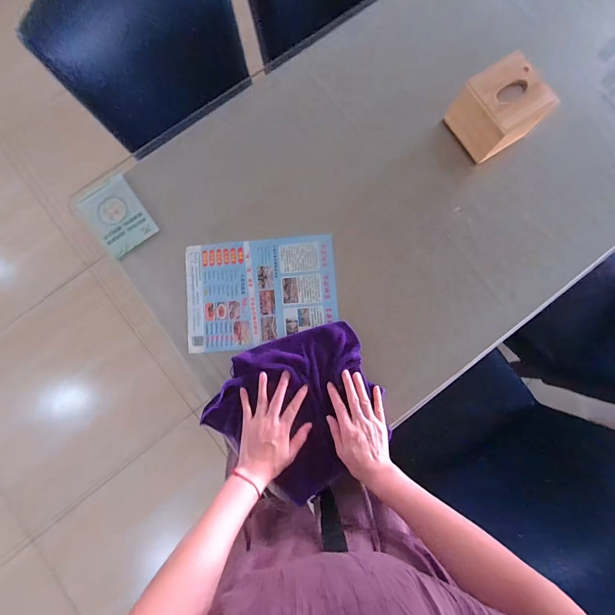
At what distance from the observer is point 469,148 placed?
1.952 feet

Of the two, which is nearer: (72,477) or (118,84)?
(118,84)

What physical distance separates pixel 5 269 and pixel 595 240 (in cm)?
231.6

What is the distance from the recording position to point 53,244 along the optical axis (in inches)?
59.73

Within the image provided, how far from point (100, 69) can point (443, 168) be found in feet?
2.722

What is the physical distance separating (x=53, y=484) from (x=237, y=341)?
5.038 ft

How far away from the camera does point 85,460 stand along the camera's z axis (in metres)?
1.446

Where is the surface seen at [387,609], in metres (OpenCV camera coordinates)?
(0.058, 0.220, 0.224)

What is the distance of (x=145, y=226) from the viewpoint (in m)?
0.594

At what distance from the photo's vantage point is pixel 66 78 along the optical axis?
690 millimetres

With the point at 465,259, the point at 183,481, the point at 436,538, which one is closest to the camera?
the point at 436,538

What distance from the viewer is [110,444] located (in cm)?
145.1

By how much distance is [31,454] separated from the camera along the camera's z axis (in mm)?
1437

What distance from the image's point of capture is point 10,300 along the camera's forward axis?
5.207 feet

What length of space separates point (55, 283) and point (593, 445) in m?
2.119

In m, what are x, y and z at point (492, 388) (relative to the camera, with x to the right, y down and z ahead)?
(0.520, 0.228, 0.860)

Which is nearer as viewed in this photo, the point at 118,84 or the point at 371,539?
the point at 371,539

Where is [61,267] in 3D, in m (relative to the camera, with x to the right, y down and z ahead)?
(-1.234, -0.200, 1.535)

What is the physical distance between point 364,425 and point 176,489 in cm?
117.0

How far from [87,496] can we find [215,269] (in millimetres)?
1454

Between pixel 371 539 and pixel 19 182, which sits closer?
pixel 371 539

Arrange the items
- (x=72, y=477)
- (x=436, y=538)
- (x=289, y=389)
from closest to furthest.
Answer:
(x=436, y=538)
(x=289, y=389)
(x=72, y=477)

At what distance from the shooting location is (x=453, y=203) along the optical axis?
2.200ft
